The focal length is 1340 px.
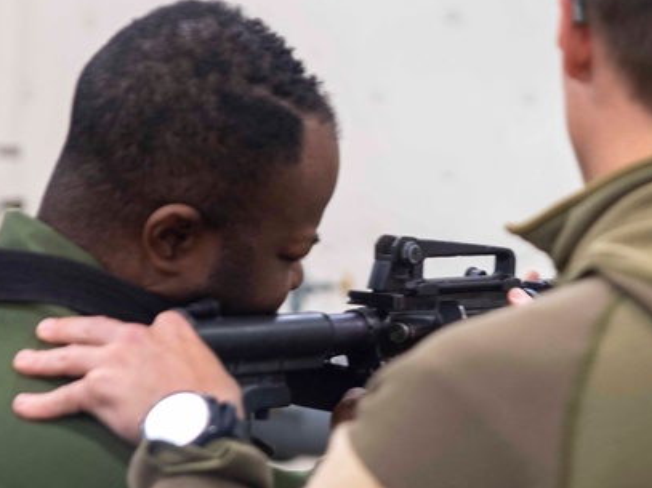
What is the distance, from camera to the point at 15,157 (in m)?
3.46

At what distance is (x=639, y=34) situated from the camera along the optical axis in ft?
2.79

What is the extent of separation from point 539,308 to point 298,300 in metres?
2.32

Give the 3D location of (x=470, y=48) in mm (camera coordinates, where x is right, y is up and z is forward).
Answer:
(320, 433, 2965)

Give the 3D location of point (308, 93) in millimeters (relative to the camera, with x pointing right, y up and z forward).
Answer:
(-17, 145, 1295)

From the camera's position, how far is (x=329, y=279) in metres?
3.10

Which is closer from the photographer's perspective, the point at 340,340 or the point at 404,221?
the point at 340,340

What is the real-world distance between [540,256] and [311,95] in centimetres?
172

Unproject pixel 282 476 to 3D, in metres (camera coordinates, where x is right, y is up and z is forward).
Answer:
(-0.04, -0.20, 1.19)

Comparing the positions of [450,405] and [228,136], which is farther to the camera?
[228,136]

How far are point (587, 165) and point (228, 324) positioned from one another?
0.42 m

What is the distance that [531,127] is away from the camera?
2919 mm

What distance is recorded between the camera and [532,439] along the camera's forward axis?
744 millimetres

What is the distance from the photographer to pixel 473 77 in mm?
2969

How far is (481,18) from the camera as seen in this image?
2952mm

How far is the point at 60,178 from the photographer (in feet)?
4.12

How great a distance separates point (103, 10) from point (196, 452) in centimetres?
256

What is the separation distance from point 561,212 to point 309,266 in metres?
2.24

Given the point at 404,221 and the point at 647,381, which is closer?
the point at 647,381

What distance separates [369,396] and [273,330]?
462 millimetres

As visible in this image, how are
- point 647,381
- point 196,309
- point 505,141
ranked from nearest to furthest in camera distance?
point 647,381
point 196,309
point 505,141

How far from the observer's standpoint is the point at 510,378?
2.47 ft

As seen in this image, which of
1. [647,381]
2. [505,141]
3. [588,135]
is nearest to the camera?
[647,381]
